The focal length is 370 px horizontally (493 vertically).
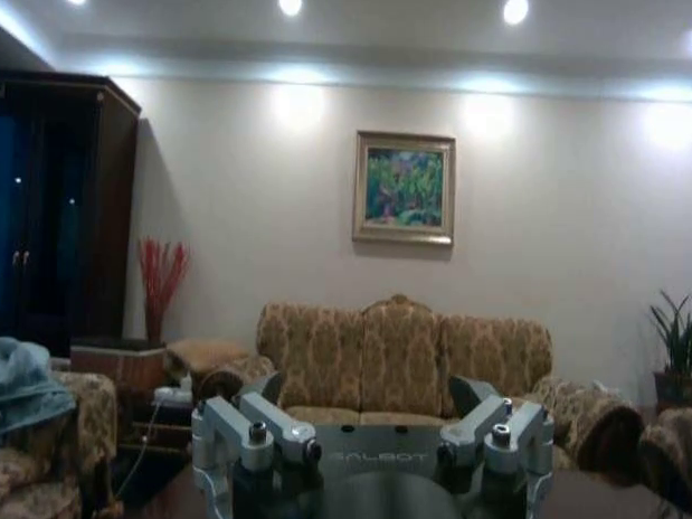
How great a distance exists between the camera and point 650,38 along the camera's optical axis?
281.1cm

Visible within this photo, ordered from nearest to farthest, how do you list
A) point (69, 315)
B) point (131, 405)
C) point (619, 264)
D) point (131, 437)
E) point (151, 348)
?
1. point (131, 405)
2. point (131, 437)
3. point (151, 348)
4. point (69, 315)
5. point (619, 264)

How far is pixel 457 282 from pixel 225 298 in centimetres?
182.0

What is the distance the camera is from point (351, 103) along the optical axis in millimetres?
2970

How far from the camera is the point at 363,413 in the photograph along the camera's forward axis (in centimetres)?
234.1

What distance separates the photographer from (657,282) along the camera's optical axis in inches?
108.60

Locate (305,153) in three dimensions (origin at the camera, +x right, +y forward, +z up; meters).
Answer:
(-0.327, 2.941, 0.642)

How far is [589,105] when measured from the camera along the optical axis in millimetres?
2883

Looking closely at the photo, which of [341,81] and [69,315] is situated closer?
[69,315]

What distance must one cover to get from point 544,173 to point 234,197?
2.479 m

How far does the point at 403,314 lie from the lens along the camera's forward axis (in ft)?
8.366

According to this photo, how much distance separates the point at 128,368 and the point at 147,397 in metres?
0.160

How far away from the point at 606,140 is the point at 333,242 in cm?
225.4

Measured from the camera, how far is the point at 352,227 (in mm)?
2876

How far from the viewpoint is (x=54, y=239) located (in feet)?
8.190

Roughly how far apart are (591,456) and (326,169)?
7.233ft

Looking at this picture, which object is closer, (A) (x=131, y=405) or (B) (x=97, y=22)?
(A) (x=131, y=405)

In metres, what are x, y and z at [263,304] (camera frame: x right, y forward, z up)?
(-0.647, 2.832, -0.264)

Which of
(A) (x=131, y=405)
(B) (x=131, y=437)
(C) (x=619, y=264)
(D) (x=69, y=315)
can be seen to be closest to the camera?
(A) (x=131, y=405)

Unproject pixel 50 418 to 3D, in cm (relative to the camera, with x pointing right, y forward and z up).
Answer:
(-104.9, 127.7, -42.5)

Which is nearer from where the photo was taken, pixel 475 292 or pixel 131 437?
pixel 131 437

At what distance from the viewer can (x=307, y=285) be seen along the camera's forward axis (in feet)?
9.334

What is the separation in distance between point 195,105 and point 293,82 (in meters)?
0.824
